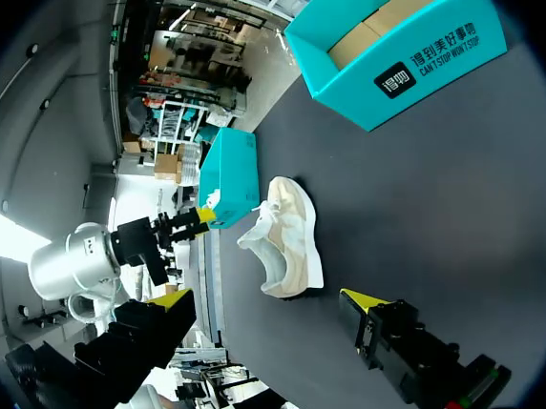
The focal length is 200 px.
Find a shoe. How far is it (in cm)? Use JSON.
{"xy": [280, 237], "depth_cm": 38.8}
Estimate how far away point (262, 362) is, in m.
0.591
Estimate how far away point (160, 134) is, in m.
3.456
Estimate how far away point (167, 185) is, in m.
4.732
